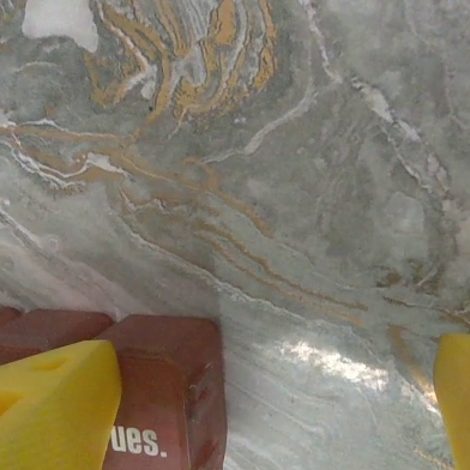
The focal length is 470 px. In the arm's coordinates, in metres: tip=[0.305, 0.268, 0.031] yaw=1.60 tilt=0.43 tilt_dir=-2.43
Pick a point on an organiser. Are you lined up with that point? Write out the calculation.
Organiser: pixel (169, 374)
Going straight down, the gripper lands at: (294, 329)
Error right in the image ≈ -0.021 m
Error up in the image ≈ -0.002 m
Image right, in the arm's axes = (cos(yaw), sin(yaw)) = (cos(1.60), sin(1.60)) = (-0.029, 1.000)
Image up, in the arm's axes = (-sin(yaw), cos(yaw)) = (-1.000, -0.029)
Move = error right · image right + error up · image up = -0.021 · (-0.029, 1.000) + (-0.002) · (-1.000, -0.029) = (0.003, -0.021) m
Goal = tip + move = (0.305, 0.268) + (0.003, -0.021) = (0.308, 0.247) m
Distance to move = √(0.003² + (-0.021)²) = 0.021 m
Lined up (within 0.02 m)? 0.021 ≥ 0.02, so no
